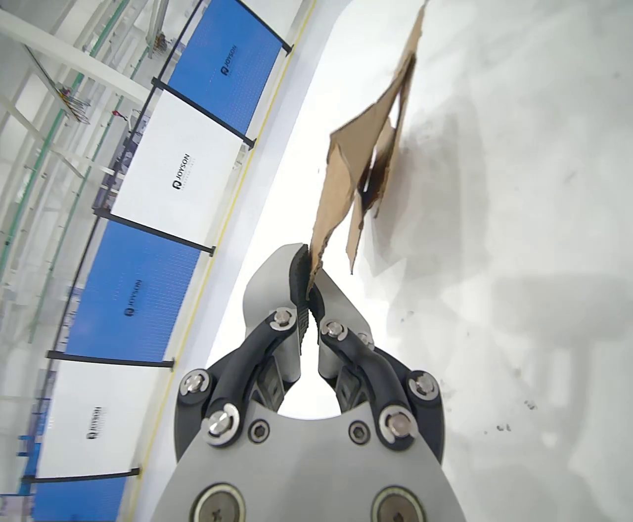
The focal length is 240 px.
Give me the range from the camera to the surface at x=431, y=323. (in meters) Roughly is fine. 0.2 metres
Estimate the camera's range to the surface at x=436, y=197. (in meters) Roughly is fine. 0.2 metres
Let me know whether the surface at x=55, y=141 is farther from the camera than 3 metres. yes
is the camera less than 2 metres away from the surface at x=130, y=42 no
Give me the range from the camera to the surface at x=373, y=322. (in meters) Roughly is fine. 0.2 metres
